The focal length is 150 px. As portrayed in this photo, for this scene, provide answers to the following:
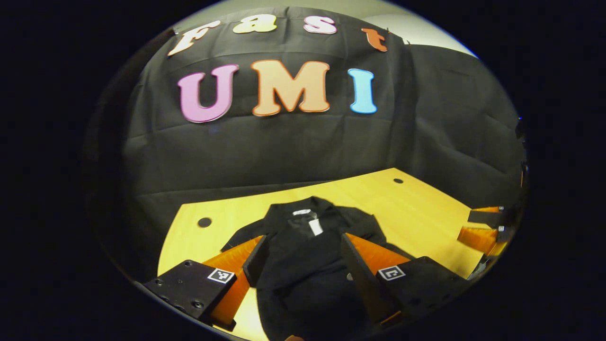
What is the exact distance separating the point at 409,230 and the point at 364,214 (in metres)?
0.157

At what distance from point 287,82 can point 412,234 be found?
0.750 metres

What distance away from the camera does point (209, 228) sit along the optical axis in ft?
1.125

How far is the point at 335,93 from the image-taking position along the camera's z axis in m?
0.579

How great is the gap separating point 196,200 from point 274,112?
0.601 meters

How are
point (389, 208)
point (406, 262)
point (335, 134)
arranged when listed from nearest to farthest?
point (406, 262), point (389, 208), point (335, 134)

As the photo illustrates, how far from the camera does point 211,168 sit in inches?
22.62

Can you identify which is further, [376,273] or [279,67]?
[279,67]

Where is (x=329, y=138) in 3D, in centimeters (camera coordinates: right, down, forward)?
(12.2, -17.6, 66.7)

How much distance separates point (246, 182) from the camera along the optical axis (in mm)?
648

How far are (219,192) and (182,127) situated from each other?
39.1cm

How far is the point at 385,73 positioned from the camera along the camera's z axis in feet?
1.864

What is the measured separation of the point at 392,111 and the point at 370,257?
85.5 centimetres

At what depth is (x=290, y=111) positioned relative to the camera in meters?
0.571

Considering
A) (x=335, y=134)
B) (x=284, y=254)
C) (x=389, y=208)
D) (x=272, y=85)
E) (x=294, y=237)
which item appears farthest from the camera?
(x=335, y=134)

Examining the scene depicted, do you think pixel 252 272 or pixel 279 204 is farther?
pixel 279 204

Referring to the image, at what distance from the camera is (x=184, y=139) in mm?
492

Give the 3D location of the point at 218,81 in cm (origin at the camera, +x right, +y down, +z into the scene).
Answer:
(-35.7, -43.8, 45.2)

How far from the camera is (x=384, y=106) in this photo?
2.138ft

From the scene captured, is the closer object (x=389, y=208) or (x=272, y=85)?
(x=389, y=208)

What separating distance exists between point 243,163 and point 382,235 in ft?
1.952

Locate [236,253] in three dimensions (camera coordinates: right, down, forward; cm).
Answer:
(-5.3, 7.3, 9.4)

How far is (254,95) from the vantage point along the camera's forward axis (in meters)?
0.512
